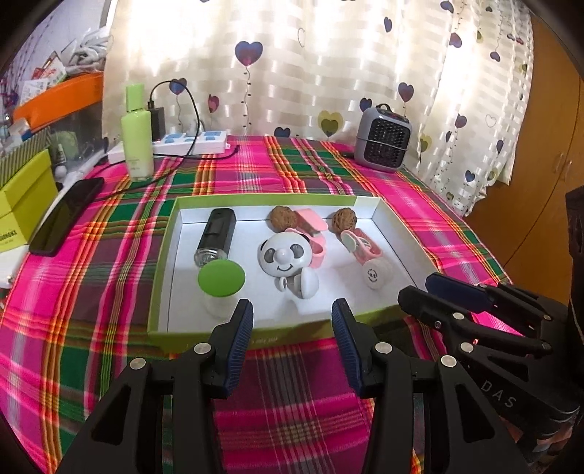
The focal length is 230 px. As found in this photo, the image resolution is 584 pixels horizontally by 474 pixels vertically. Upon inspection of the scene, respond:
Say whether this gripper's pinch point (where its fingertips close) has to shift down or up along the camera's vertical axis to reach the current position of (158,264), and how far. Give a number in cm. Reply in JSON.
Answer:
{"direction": "up", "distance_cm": 2.3}

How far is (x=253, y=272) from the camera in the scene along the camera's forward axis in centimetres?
19.6

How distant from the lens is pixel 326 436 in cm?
10.6

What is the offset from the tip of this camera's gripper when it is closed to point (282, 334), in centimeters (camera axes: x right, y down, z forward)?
(-0.5, 1.9, 0.3)

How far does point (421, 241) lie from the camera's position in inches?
10.83

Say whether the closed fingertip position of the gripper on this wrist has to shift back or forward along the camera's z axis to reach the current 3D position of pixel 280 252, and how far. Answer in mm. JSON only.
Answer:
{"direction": "forward", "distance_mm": 53}

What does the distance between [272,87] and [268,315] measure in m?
0.503

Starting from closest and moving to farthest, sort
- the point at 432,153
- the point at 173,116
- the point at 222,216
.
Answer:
the point at 222,216
the point at 173,116
the point at 432,153

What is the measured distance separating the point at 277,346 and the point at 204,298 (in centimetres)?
6.4

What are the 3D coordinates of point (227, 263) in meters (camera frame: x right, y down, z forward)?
(-0.047, 0.012, 0.158)

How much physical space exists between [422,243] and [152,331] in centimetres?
31.5

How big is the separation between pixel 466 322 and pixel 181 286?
0.202 metres

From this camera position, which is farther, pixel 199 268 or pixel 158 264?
pixel 199 268

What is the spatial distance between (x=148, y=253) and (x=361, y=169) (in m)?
0.405

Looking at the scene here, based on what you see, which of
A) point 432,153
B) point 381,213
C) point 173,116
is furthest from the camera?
point 432,153

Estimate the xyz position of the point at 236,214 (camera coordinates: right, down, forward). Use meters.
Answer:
(-0.059, -0.036, 0.233)

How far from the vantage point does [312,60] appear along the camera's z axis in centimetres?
41.0

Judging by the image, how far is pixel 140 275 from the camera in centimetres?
17.0

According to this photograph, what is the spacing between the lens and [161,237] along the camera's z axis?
0.677 feet

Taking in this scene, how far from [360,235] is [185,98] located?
0.520m

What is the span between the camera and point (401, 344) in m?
0.162

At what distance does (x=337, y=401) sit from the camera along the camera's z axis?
126mm

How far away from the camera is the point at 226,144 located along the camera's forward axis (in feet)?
1.351

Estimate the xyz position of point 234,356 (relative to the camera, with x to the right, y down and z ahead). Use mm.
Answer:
(-22, 42, 78)

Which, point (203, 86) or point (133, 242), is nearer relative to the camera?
point (133, 242)

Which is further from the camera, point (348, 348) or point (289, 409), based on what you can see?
point (289, 409)

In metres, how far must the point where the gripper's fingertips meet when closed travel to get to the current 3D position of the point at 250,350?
0.050
